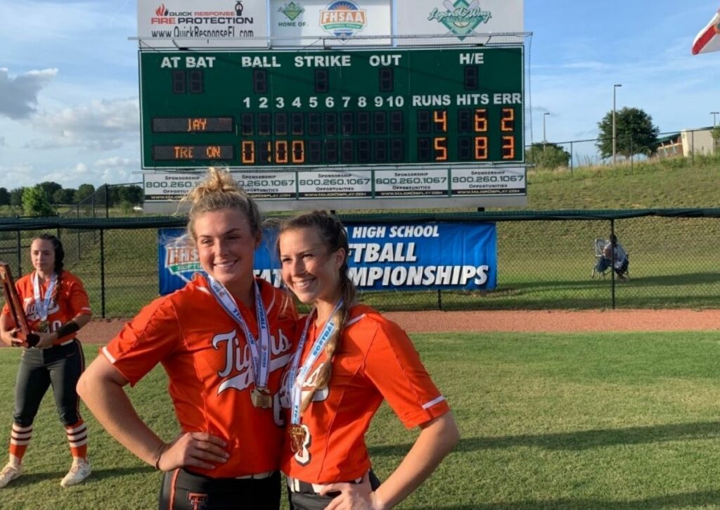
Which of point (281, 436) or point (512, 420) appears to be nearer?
point (281, 436)

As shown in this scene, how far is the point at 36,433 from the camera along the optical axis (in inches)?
208

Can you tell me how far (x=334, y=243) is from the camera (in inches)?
78.3

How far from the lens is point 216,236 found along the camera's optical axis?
6.38 ft

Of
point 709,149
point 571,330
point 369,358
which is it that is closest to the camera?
point 369,358

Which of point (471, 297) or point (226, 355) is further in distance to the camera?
point (471, 297)

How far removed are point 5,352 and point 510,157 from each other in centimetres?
1017

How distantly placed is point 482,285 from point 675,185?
22955 millimetres

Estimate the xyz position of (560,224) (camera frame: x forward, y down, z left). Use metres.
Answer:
(25.64, -1.31, -8.50)

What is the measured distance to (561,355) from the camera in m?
7.98

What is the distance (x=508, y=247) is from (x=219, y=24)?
1371cm

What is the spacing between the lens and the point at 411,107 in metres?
13.0

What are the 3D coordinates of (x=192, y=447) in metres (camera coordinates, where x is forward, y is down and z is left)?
(1.84, 0.59, 0.51)

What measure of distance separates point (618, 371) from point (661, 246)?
17.3 meters

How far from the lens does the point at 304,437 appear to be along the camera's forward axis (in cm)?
190

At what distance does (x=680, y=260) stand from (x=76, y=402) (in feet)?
66.4

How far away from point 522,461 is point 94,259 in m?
20.6

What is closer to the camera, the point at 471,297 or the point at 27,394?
the point at 27,394

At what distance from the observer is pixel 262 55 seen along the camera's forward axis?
13016 mm

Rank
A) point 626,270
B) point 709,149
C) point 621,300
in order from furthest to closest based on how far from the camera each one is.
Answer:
point 709,149, point 626,270, point 621,300

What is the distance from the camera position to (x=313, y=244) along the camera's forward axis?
6.40ft

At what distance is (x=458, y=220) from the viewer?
39.5 ft

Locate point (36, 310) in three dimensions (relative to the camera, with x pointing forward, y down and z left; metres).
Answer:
(4.57, 0.42, 2.44)
